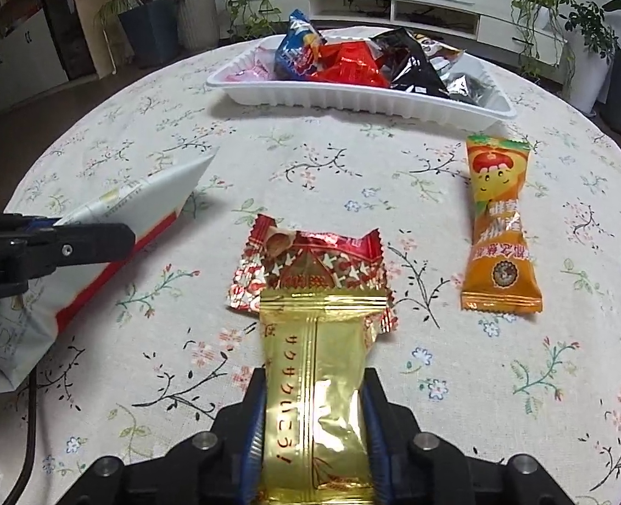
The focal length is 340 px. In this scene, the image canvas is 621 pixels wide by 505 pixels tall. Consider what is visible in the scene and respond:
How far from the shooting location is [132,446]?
0.339 feet

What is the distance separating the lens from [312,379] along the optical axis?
0.307ft

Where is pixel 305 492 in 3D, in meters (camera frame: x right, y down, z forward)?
(-0.001, 0.064, 0.074)

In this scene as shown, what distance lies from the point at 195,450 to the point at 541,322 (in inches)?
6.12

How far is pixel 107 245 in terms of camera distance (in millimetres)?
133

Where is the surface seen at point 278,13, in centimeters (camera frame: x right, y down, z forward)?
(-19.4, -145.4, 165.3)

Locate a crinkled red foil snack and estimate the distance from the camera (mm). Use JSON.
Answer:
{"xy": [306, 268], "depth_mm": 125}

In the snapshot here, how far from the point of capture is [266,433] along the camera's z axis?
0.084 m

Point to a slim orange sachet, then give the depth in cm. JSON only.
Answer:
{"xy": [501, 230], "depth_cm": 14.3}

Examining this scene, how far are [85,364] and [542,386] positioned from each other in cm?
21.0

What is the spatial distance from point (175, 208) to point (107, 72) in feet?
10.083

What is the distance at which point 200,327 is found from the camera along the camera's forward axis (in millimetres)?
141

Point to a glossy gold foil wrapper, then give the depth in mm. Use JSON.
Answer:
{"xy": [312, 367], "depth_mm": 97}

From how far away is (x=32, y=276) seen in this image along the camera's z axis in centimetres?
9.5

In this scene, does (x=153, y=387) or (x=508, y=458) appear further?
(x=153, y=387)

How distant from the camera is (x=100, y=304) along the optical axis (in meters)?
0.151

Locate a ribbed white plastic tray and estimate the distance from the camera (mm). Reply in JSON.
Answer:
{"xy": [367, 100], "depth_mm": 250}

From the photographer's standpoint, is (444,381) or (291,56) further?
(291,56)

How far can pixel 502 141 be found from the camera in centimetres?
17.8

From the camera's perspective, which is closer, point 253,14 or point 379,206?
point 379,206

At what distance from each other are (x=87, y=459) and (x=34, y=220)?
0.382ft
